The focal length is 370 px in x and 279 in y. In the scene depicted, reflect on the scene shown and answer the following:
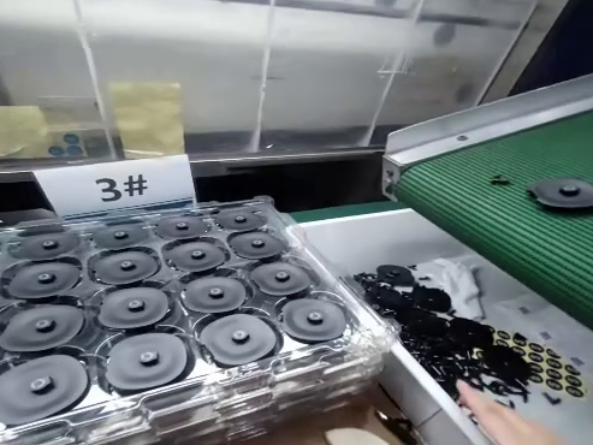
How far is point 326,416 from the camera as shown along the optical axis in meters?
0.39

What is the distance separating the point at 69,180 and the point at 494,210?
1.804 feet

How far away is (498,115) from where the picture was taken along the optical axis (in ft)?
1.78

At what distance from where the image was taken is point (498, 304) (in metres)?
0.58

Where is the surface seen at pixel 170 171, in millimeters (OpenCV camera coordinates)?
(-196, -105, 587)

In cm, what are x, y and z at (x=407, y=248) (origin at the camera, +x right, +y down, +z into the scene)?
(20.6, 6.7, 69.7)

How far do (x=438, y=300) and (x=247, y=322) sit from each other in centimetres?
37.8

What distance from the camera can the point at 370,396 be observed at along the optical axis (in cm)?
41.2

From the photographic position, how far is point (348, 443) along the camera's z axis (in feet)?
1.16

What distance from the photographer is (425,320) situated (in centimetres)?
53.2

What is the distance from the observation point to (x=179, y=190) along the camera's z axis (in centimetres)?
61.1

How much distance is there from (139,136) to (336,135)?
329mm

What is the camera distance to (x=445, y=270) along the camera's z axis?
0.65 m

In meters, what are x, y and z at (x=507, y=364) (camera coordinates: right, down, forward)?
(0.280, 0.249, 0.483)

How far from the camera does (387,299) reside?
1.779ft
